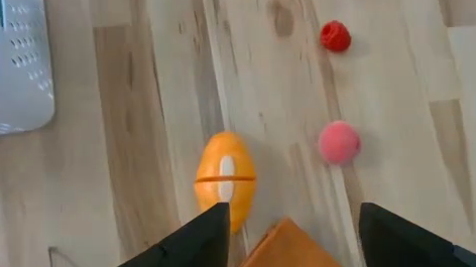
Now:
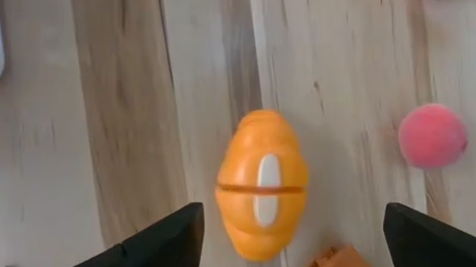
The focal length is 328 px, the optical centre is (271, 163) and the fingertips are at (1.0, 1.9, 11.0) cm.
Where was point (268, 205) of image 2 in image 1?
[227, 187]
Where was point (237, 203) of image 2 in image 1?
[207, 189]
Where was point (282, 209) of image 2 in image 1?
[237, 190]
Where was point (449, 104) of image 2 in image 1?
[352, 121]
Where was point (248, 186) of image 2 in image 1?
[214, 176]
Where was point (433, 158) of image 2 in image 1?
[341, 155]
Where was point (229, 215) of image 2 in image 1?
[202, 198]
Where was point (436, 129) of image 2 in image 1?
[342, 136]
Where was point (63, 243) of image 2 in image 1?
[88, 228]
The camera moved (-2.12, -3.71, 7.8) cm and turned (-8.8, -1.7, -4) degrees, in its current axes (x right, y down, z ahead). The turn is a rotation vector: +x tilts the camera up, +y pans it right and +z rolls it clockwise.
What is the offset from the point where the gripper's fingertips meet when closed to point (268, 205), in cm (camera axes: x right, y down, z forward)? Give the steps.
In image 1: (227, 187)
Lens distortion: small
Corrected for the turn = (227, 187) rotated by (8.8, 1.7, 4) degrees = (237, 134)
Shift in y = 134 - 205 = -71 px
Pixels from centre = 134 - 163 = -29 px
Depth = (focal length · move down - pixels from centre · move ahead) / shift = (328 · (-3.71) - (-29) · 7.8) / (-71) = (-1216.88 - (-226.2)) / (-71) = -990.68 / (-71) = 14.0 cm
Right of the camera = (x - centre x) · depth / focal length = (268 - 271) · 14.0 / 328 = -0.1 cm
Down from the camera = (y - centre y) · depth / focal length = (205 - 163) · 14.0 / 328 = 1.8 cm
Offset = (right, down, depth) - fingertips = (-0.1, 1.8, 14.0) - (1.0, 1.9, 11.0) = (-1.1, -0.1, 3.0) cm
If I closed now, would that point be between the fingertips? no
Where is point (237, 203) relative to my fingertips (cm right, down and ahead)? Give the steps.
In image 1: (207, 189)
Lens distortion: small
Corrected for the turn = (207, 189) rotated by (8.8, 1.7, 4) degrees = (217, 134)
Shift in y = 134 - 203 = -69 px
Pixels from centre = 134 - 163 = -29 px
Depth = (focal length · move down - pixels from centre · move ahead) / shift = (328 · (-3.71) - (-29) · 7.8) / (-69) = (-1216.88 - (-226.2)) / (-69) = -990.68 / (-69) = 14.4 cm
Right of the camera = (x - centre x) · depth / focal length = (237 - 271) · 14.4 / 328 = -1.5 cm
Down from the camera = (y - centre y) · depth / focal length = (203 - 163) · 14.4 / 328 = 1.8 cm
Offset = (right, down, depth) - fingertips = (-1.5, 1.8, 14.4) - (1.0, 1.9, 11.0) = (-2.5, -0.1, 3.4) cm
If I closed now, would that point be between the fingertips? no
